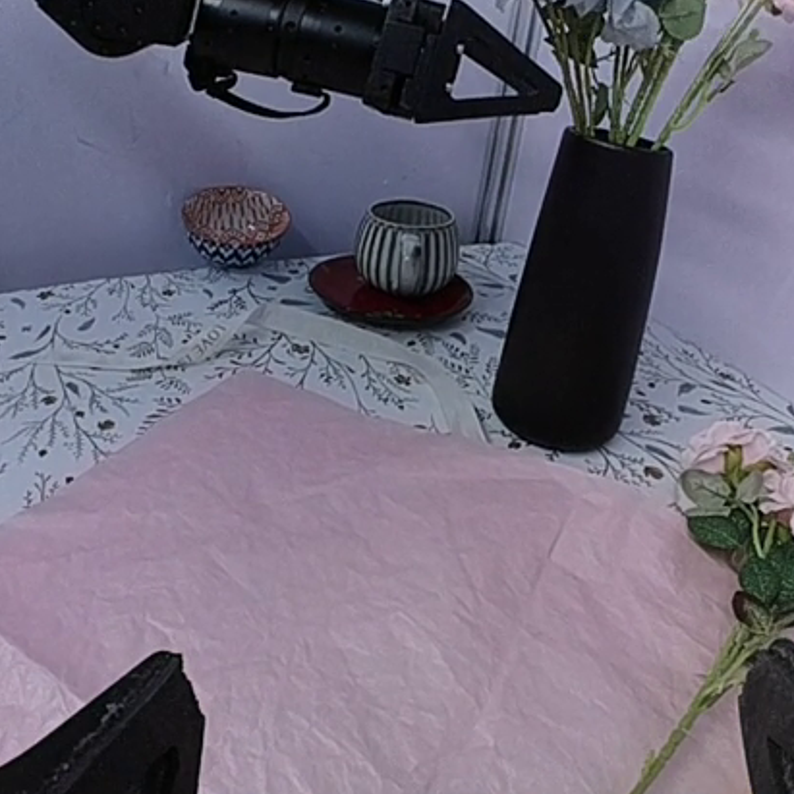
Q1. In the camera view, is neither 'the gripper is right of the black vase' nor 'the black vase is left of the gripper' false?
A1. No

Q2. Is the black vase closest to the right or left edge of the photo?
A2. Right

